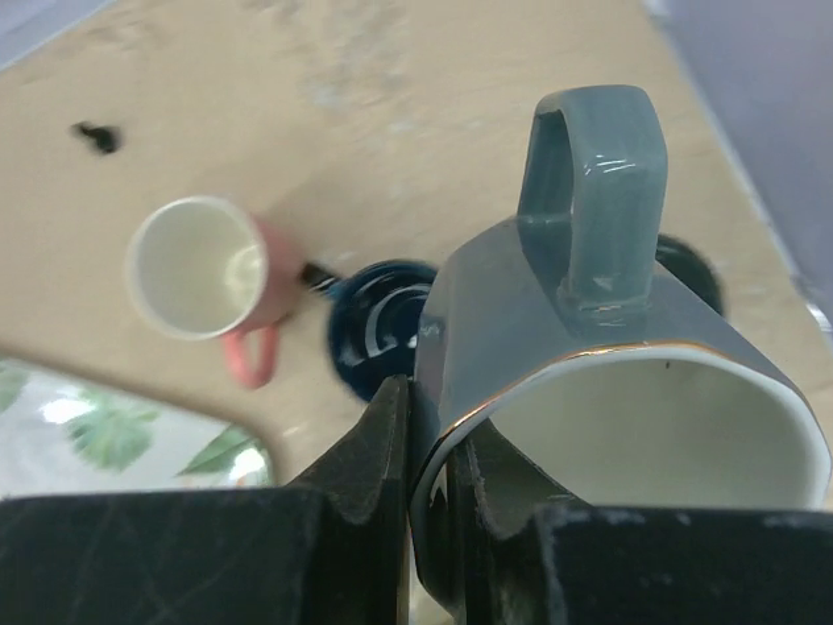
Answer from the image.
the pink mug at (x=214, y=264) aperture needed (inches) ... 4
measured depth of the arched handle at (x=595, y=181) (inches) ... 3
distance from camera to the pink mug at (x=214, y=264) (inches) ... 16
